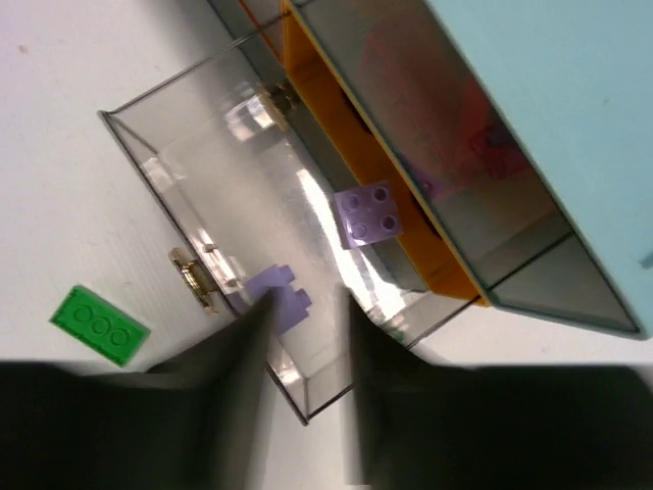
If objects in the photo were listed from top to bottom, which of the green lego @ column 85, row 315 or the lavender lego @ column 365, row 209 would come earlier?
The lavender lego
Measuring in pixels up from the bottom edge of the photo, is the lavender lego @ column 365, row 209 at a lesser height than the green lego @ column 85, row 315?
No
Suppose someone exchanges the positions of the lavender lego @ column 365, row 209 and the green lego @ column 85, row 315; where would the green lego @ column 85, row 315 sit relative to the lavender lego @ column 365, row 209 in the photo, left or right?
Right
